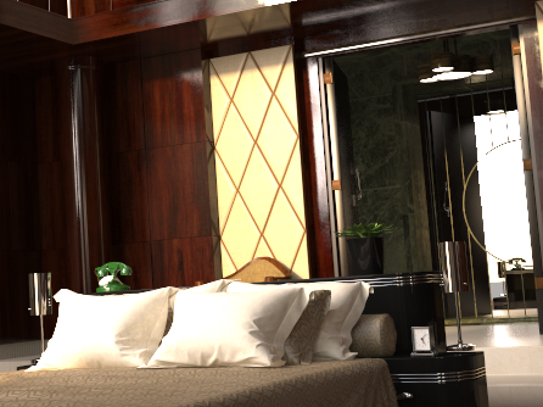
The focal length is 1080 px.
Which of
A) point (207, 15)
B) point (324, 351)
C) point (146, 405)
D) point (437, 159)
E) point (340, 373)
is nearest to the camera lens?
point (146, 405)

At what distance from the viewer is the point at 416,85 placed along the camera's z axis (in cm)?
839

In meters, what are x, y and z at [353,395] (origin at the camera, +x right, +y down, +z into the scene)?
(0.26, 0.60, 3.46)

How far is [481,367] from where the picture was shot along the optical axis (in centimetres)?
390

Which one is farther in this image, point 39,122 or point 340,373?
point 39,122

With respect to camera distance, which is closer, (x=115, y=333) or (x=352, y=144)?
(x=115, y=333)

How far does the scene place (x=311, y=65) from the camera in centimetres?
687

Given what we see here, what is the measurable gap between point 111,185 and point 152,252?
555mm

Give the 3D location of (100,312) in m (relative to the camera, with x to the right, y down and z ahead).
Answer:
(-0.61, 0.39, 3.84)

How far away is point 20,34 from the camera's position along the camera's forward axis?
6250mm

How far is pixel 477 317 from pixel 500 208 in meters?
0.82

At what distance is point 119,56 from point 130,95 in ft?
0.93

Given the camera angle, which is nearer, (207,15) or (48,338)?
(207,15)

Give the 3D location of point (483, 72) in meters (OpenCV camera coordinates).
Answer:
(1.42, -0.88, 7.30)

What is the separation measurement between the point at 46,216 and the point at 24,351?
93 centimetres

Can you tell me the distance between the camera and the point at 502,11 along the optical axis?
251 inches

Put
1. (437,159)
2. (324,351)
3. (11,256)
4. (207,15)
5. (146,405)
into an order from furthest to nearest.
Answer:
(437,159)
(11,256)
(207,15)
(324,351)
(146,405)

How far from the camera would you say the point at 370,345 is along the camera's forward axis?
12.9ft

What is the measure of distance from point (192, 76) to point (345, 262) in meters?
1.55

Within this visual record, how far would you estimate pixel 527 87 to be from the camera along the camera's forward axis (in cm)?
632

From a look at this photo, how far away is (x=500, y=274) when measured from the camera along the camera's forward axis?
812 centimetres

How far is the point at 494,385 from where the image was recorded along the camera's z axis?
498cm

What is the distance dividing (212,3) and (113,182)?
1.60 meters
